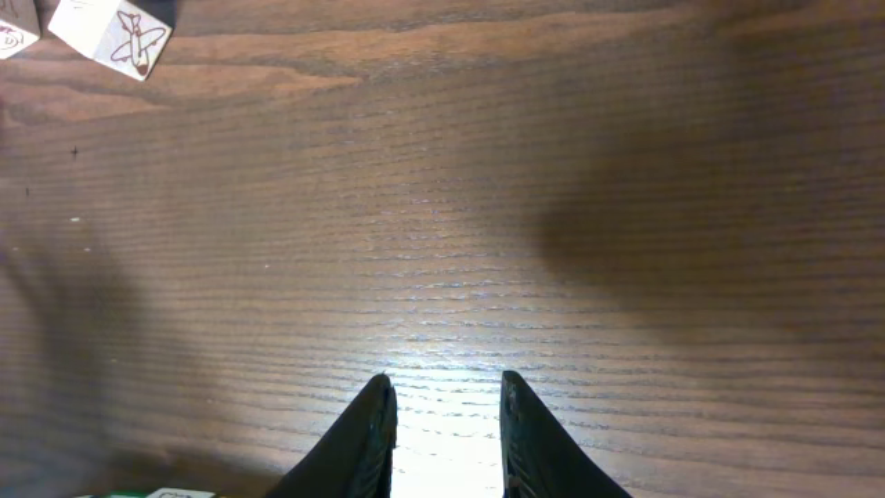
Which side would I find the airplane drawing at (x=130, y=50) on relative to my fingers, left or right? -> I'd say left.
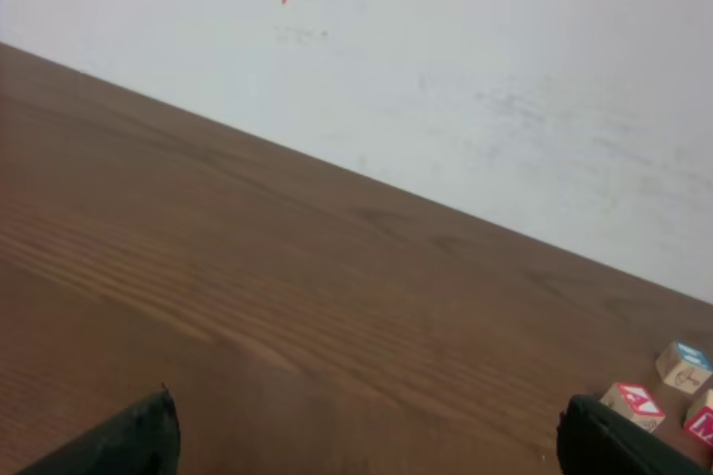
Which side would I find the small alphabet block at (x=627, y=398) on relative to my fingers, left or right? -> I'd say right.
